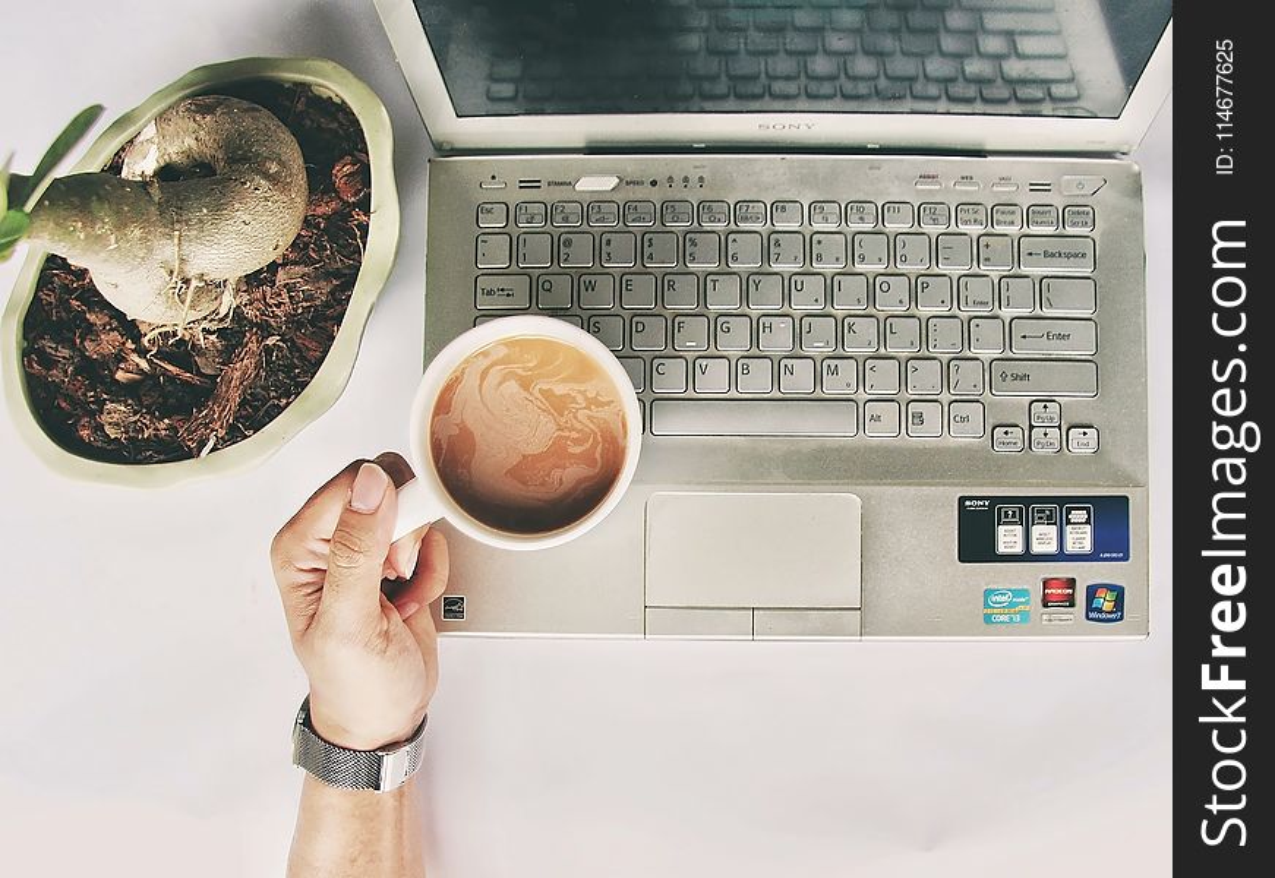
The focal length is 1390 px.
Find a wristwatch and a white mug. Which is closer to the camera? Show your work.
Wristwatch: pixel (354, 761), depth ≈ 63.9 cm
White mug: pixel (429, 483), depth ≈ 56.5 cm
Depths: 56.5 < 63.9
Closer: white mug
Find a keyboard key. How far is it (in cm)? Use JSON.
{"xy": [754, 417], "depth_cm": 63.3}
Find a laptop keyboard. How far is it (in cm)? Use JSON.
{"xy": [816, 309], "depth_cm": 63.4}
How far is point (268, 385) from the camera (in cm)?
61.4
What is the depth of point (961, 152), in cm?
63.9
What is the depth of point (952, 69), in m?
0.595
